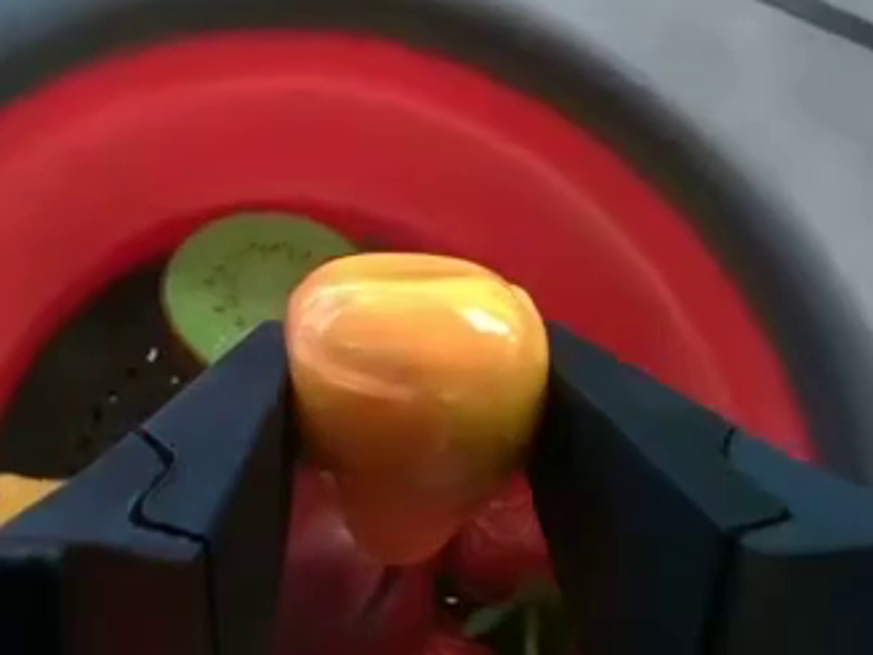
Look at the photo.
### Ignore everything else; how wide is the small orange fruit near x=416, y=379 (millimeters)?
26 mm

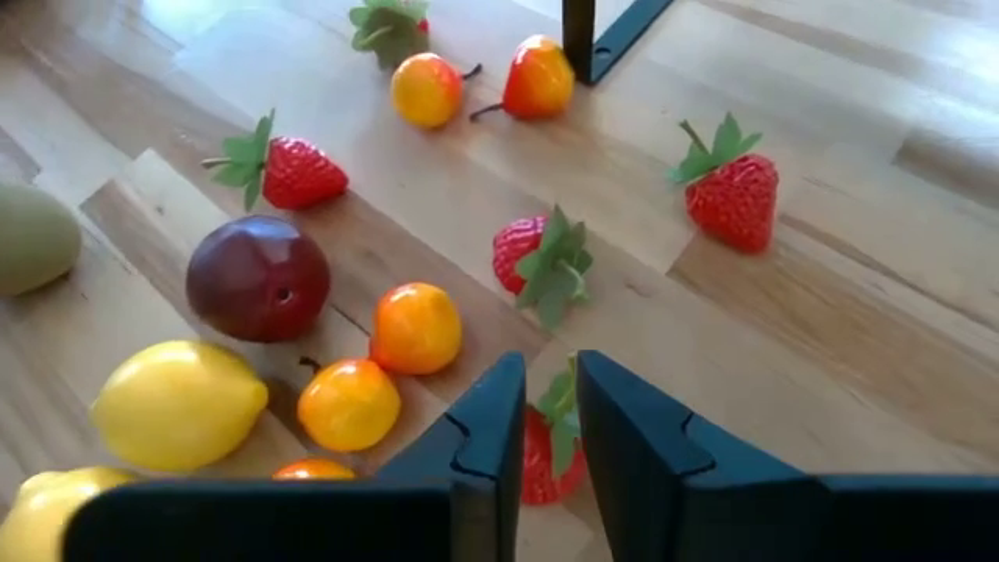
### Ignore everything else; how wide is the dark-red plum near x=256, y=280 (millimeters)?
45 mm

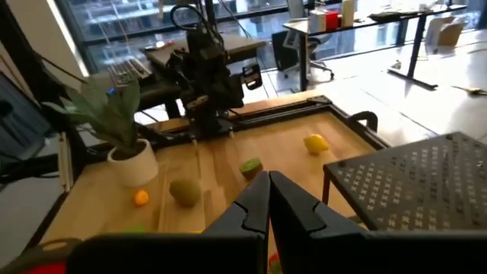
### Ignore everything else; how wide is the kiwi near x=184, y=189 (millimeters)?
59 mm

